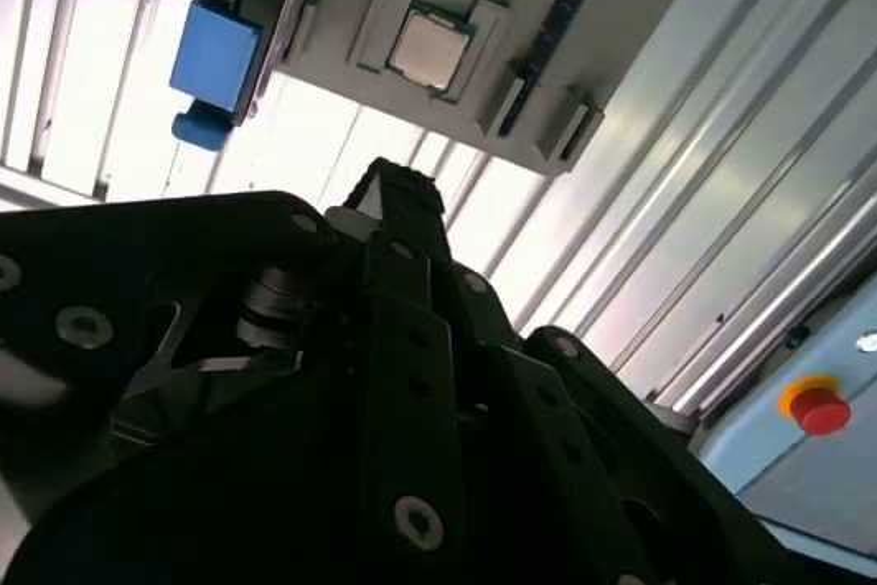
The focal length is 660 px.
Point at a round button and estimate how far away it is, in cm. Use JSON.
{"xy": [820, 411], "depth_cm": 38.7}
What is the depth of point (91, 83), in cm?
36.2
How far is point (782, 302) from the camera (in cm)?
41.9
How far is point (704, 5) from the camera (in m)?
0.328
